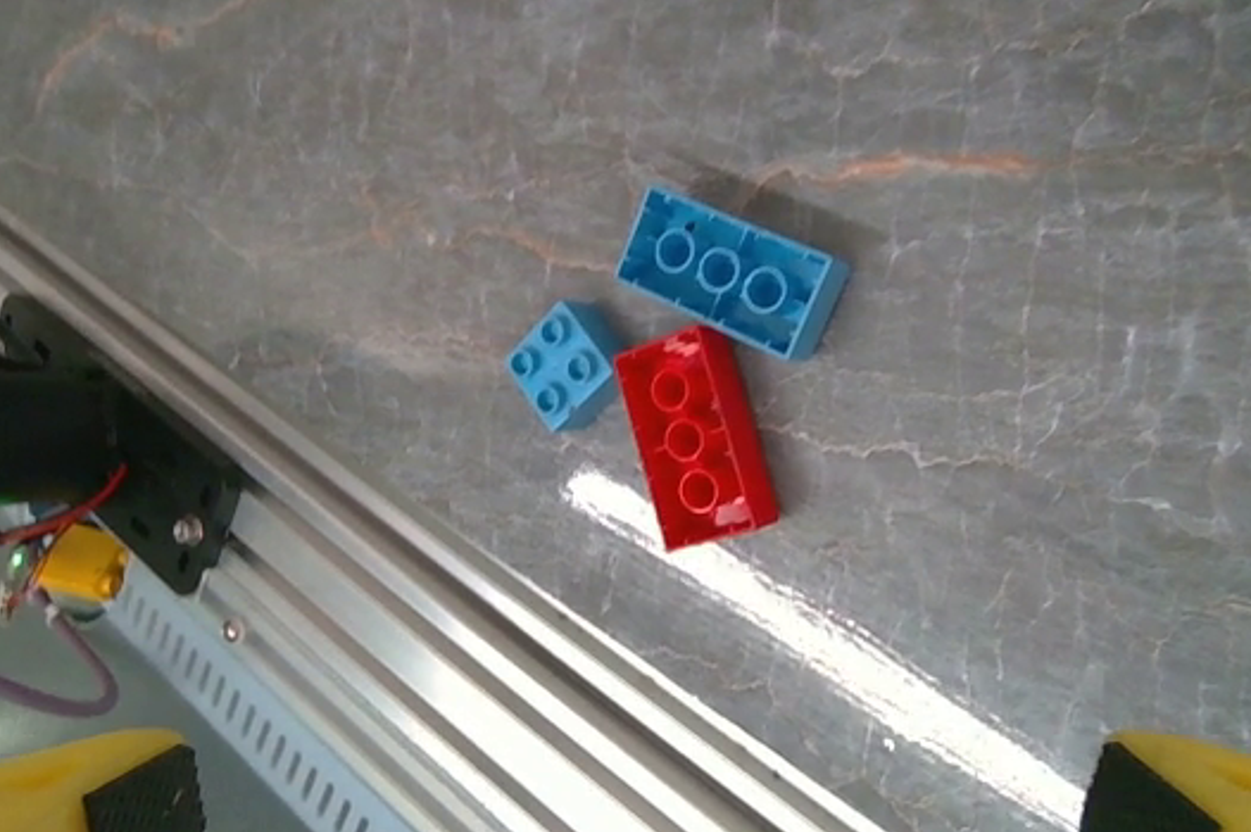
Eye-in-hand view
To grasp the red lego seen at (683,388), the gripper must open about 0.036 meters.
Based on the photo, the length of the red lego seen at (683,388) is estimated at 0.063 meters.
